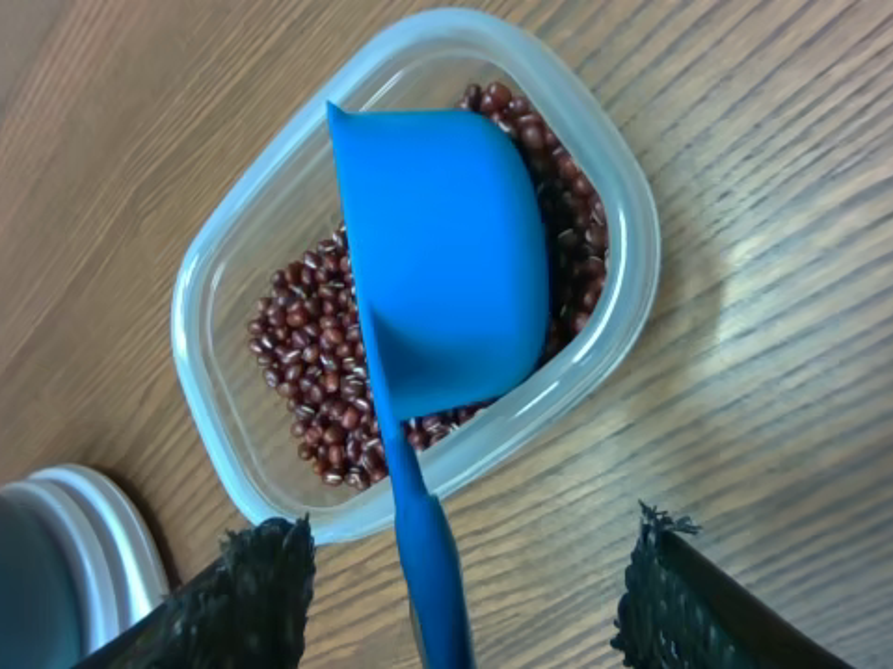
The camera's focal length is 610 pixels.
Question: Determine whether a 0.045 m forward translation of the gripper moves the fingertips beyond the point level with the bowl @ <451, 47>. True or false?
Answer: False.

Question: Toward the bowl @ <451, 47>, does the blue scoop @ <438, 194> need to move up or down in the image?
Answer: Up.

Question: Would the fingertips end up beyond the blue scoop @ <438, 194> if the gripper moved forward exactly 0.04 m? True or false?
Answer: False.

